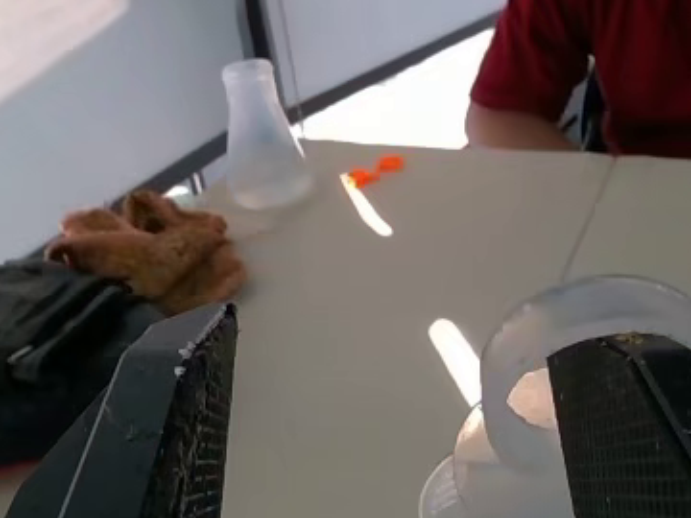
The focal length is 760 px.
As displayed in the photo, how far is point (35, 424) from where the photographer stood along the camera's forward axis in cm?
42.8

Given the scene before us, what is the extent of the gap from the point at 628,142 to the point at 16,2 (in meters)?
0.752

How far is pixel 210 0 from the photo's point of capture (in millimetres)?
1041

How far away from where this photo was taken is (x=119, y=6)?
908 millimetres

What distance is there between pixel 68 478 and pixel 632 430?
0.056 m

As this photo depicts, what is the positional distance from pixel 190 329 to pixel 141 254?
1.589 ft

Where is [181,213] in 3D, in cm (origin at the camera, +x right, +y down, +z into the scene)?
(-14.3, -3.9, 65.9)

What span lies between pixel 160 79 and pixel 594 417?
964 millimetres

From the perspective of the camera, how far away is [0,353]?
0.427m

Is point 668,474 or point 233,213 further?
point 233,213

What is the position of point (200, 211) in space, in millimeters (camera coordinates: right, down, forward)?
(-127, -41, 663)

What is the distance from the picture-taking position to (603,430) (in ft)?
0.290

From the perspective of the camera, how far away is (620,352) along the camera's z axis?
8.3cm

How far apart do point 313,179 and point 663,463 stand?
2.318ft

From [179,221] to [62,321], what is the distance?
204 mm

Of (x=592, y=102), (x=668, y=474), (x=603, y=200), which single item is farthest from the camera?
(x=592, y=102)

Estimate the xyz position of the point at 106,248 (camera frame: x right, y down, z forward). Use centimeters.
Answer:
(-17.2, -0.7, 54.1)

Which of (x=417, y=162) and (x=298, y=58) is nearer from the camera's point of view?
(x=417, y=162)

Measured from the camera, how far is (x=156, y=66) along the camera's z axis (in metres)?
0.971

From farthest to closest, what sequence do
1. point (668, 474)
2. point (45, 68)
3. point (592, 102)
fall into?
point (592, 102) → point (45, 68) → point (668, 474)

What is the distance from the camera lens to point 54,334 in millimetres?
446

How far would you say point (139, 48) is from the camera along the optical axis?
942mm

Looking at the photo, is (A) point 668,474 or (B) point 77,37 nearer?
(A) point 668,474
